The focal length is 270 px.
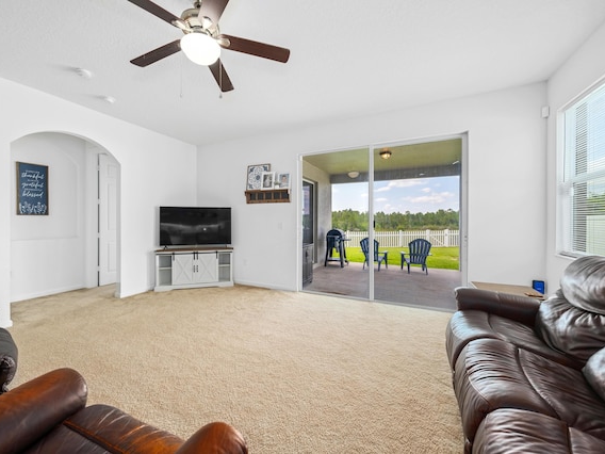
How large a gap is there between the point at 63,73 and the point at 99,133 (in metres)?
1.15

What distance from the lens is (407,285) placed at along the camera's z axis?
4196 mm

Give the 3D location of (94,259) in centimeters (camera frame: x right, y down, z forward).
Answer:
(-365, 57, 468)

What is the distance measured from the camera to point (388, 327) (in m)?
3.08

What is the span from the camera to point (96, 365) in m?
2.17

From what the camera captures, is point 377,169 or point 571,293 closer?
point 571,293

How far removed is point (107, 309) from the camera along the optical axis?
3.50 meters

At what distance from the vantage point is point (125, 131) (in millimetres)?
4119

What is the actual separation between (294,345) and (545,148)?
350cm

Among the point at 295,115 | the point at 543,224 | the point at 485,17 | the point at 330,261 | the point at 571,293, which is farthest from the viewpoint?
the point at 330,261

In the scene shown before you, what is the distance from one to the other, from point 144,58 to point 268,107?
73.1 inches

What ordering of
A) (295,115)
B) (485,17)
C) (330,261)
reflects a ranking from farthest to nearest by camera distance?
(330,261)
(295,115)
(485,17)

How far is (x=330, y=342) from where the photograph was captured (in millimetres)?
2693

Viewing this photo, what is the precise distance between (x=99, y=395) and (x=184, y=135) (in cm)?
418

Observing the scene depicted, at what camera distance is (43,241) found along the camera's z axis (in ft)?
13.4

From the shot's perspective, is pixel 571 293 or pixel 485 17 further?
pixel 485 17

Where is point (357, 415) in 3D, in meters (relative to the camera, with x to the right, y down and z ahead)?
(0.33, 1.14, 1.69)

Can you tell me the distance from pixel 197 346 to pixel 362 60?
3.13 metres

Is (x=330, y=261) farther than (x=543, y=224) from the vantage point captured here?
Yes

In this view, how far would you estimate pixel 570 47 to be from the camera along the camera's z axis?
2.54 meters

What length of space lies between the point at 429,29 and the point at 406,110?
5.33 feet

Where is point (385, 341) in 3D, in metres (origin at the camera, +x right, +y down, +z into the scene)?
(0.81, 1.13, 2.74)

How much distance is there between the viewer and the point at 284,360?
2.31 meters
